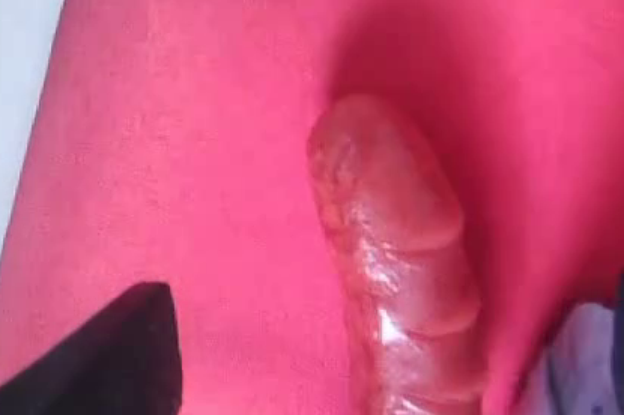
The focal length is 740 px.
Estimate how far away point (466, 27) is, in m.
0.147
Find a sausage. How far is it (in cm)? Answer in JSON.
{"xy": [394, 304], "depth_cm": 13.8}
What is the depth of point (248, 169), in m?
0.160
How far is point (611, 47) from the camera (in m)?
0.145
